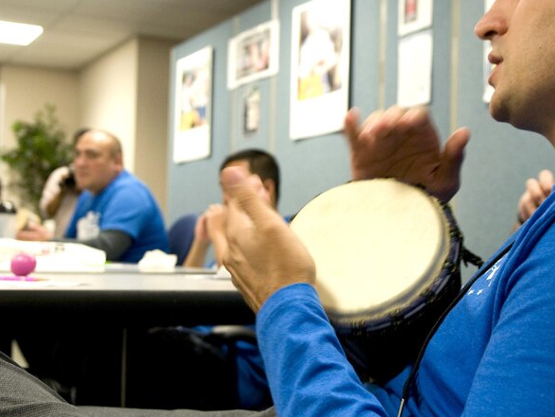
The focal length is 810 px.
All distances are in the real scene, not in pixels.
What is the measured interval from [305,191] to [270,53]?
39.3 inches

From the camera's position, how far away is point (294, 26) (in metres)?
4.76

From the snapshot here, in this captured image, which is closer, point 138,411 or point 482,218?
point 138,411

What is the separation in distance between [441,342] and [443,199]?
1.33ft

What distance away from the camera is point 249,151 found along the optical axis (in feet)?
10.9

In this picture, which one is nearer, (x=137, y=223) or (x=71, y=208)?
(x=137, y=223)

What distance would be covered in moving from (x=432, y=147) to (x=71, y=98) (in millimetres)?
8180

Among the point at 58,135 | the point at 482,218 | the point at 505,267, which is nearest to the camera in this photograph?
the point at 505,267

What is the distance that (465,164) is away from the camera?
3.39m

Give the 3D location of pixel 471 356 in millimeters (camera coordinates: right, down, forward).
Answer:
(180, 138, 752)

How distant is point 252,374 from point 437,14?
2293mm

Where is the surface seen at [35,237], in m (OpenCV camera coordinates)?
(-1.05, 0.13, 3.50)

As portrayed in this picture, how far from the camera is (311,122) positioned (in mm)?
4468

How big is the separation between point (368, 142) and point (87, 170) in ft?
9.63

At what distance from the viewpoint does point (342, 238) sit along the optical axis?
3.19 feet

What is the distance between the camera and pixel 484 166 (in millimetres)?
3295

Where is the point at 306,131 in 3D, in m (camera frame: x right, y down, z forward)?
(0.16, -0.43, 4.51)

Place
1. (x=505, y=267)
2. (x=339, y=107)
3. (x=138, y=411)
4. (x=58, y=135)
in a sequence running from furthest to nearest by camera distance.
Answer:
(x=58, y=135), (x=339, y=107), (x=138, y=411), (x=505, y=267)

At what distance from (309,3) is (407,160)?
368cm

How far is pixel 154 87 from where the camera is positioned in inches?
292

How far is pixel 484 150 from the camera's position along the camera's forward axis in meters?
3.29

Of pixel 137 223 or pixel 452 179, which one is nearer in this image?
pixel 452 179

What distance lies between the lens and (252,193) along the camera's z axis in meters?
0.84
